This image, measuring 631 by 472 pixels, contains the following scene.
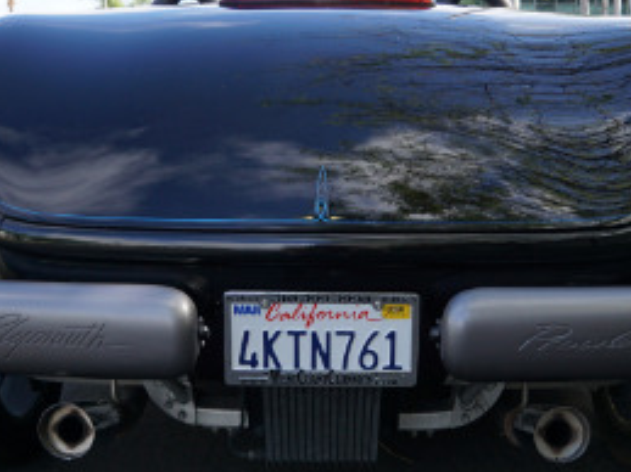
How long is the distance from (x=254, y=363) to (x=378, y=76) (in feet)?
2.25

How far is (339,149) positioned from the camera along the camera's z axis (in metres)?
2.04

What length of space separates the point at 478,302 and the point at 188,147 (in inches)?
27.0

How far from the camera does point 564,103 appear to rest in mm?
2103

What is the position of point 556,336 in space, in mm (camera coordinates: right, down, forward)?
(453, 189, 1837)

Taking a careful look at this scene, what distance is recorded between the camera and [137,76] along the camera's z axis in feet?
7.17

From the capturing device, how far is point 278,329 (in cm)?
196

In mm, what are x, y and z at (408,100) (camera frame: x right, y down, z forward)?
(199, -290, 2102)

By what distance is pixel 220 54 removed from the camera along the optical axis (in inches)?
88.0

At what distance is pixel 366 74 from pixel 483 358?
0.70 meters

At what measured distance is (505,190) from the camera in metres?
1.99

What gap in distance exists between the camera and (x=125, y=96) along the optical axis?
7.05 ft

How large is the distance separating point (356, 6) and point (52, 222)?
1.14m

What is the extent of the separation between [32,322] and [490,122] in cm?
101

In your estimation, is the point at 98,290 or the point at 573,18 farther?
the point at 573,18

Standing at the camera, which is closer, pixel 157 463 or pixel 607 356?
pixel 607 356

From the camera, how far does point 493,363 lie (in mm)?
1842

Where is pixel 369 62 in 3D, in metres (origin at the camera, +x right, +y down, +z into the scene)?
(0.12, -0.39, 2.19)

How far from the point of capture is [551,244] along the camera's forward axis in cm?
198

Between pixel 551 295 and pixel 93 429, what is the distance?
3.45 ft
